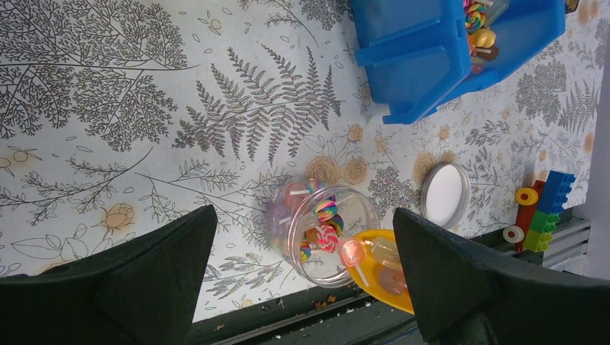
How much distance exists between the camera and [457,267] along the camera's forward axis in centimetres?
8.6

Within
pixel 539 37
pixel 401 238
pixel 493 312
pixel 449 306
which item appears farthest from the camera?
pixel 539 37

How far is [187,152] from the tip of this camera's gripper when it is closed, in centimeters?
13.3

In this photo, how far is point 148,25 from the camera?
0.21m

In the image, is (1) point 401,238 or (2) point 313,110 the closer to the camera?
(1) point 401,238

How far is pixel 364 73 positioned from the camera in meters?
0.31

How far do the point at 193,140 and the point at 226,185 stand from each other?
4.5 cm

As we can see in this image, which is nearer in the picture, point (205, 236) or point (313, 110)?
point (205, 236)

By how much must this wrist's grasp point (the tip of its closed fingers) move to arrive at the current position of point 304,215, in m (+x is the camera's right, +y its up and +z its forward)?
(0.001, -0.016, 0.115)

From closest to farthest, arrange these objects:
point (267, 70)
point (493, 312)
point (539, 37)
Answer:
point (493, 312)
point (267, 70)
point (539, 37)

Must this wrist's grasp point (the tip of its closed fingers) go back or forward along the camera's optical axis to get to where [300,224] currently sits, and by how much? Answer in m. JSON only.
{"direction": "forward", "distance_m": 0.114}

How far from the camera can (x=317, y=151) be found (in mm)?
297

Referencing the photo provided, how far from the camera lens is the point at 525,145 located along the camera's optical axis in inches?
19.06

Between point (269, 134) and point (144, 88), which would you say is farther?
point (269, 134)

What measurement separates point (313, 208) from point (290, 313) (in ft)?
0.45

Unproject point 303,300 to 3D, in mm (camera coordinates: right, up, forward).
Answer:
(-3, -134, 333)

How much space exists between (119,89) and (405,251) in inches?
8.30

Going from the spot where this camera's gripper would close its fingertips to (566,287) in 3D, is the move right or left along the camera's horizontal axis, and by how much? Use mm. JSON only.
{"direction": "right", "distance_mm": 46}

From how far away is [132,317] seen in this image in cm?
8.0

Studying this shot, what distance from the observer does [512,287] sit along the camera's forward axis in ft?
0.21

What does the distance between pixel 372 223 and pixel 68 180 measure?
10.47 inches

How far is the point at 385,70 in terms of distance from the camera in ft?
0.93

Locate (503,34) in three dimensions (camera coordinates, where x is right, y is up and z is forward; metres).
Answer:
(0.199, 0.142, 0.308)

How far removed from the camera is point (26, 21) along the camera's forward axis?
0.18 metres

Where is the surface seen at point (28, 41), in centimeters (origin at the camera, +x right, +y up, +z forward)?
(-16.9, 8.2, 18.6)

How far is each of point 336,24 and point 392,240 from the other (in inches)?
7.97

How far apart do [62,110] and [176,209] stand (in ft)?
0.32
